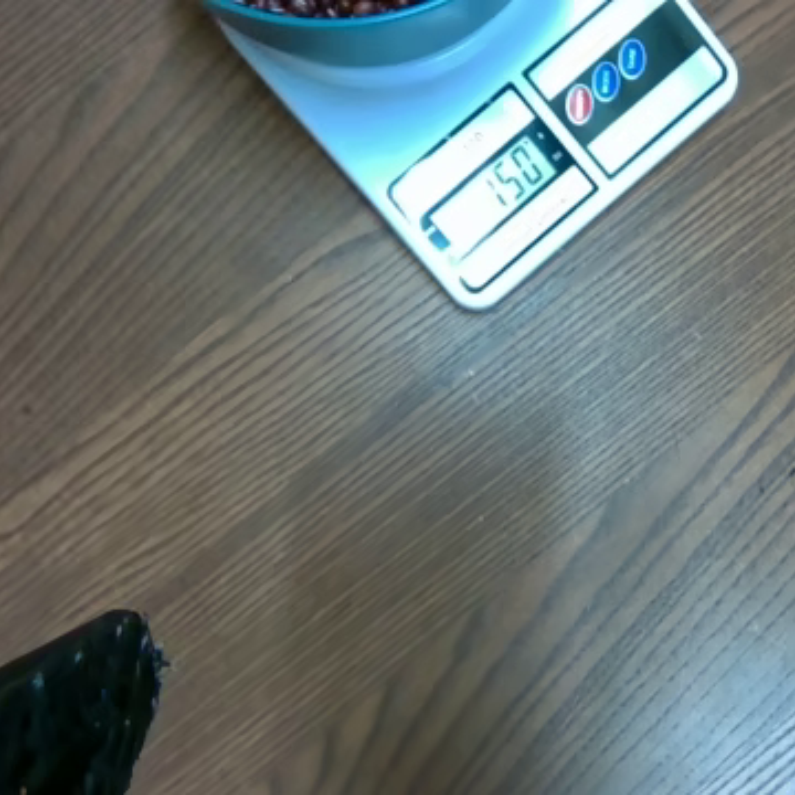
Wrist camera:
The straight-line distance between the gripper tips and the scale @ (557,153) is 24 centimeters.
